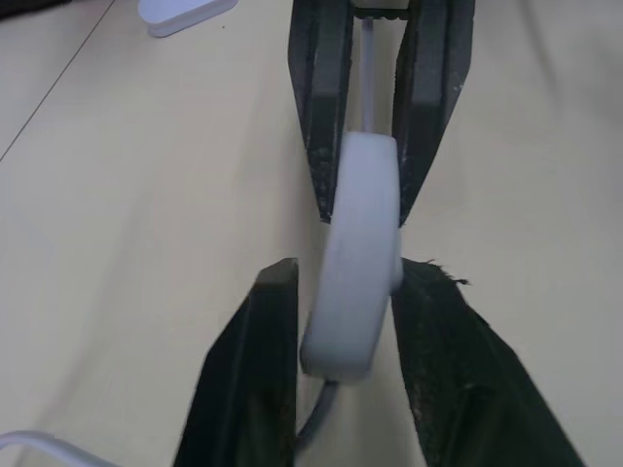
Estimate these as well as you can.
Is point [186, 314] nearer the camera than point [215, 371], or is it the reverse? Point [215, 371]
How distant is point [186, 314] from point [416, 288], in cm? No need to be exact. 13 cm
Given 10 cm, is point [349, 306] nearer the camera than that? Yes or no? Yes
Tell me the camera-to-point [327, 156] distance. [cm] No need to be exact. 9 cm
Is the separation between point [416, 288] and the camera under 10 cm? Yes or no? Yes
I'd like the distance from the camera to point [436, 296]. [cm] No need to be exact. 7 cm
